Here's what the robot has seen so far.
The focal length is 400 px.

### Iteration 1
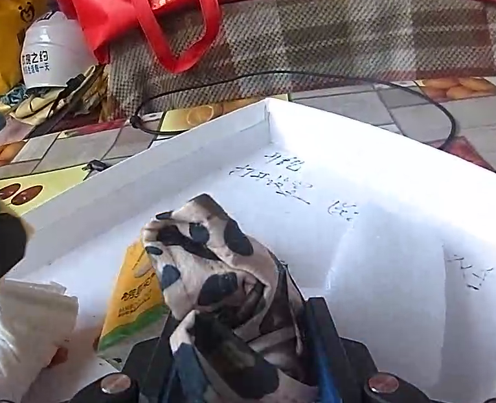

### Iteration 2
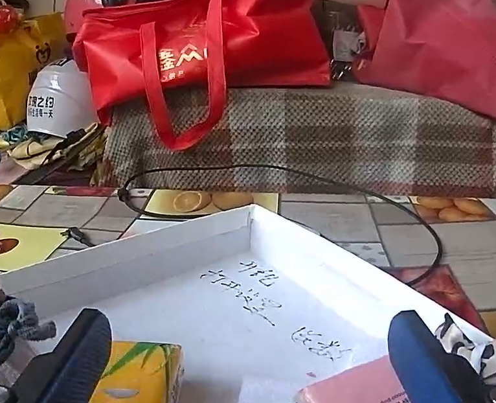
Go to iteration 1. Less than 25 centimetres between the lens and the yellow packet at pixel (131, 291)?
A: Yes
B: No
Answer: A
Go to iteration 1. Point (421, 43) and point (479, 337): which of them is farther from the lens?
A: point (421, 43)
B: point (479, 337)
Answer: A
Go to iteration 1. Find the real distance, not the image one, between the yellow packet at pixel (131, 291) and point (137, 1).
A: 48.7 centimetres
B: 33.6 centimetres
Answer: A
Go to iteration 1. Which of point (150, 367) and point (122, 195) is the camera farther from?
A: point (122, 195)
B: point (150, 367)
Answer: A
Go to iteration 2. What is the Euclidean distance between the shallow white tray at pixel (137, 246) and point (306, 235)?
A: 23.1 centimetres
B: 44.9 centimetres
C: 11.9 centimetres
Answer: C
